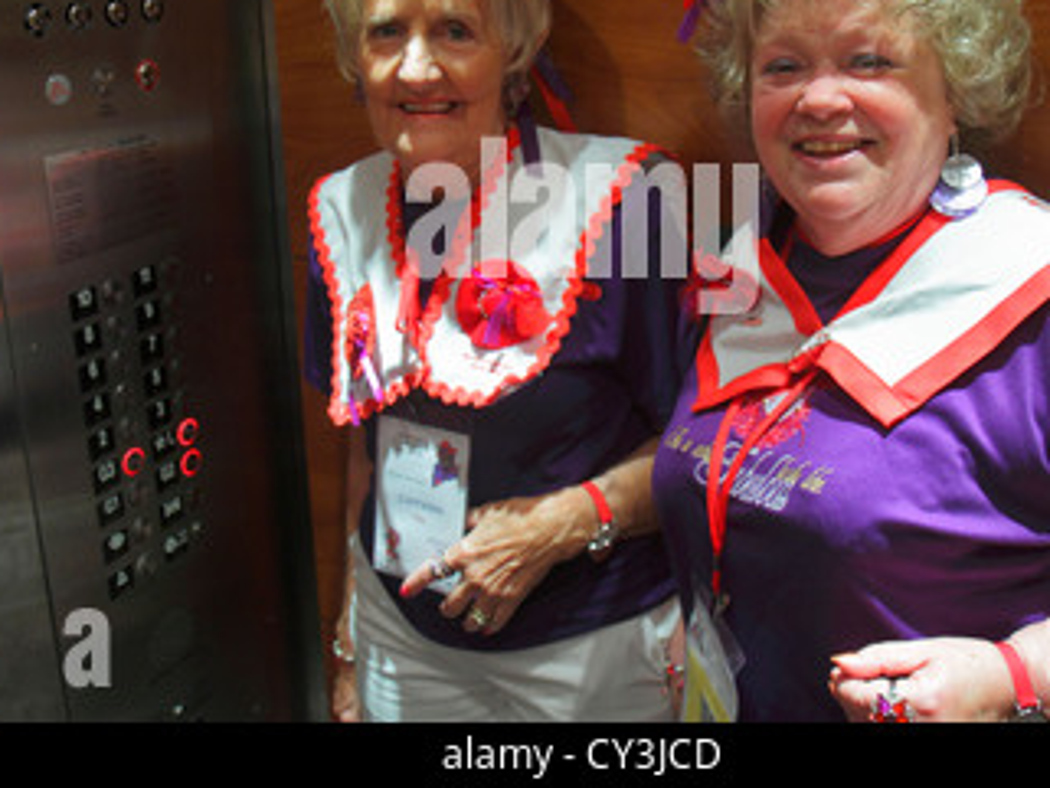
Prompt: The purple t-shirt located at (554,443) — depth, in m? Leave out the unit.
Response: 1.31

Prompt: Camera-to-photo id badge located at (420,495) range, in m? Leave out the unit.
Response: 1.34

Prompt: depth from camera for the elevator button panel located at (135,423)
(in m) Leave out the unit.
Response: 1.40

Prompt: Is point (515,492) nearer to the camera than point (260,24), or the other way round?
Response: point (515,492)

Prompt: Depth-wise, which is further back, point (603,318) or point (243,544)?
Response: point (243,544)

